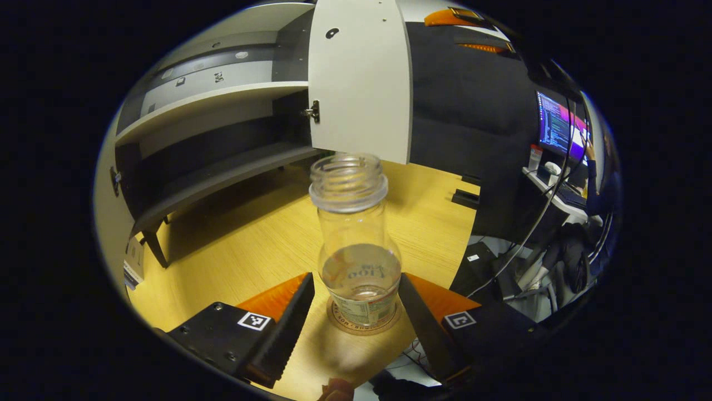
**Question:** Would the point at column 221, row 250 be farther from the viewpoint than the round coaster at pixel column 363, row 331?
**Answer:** yep

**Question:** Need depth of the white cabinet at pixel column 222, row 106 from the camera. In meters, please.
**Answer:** 0.286

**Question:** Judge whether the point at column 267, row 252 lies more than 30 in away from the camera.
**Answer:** nope

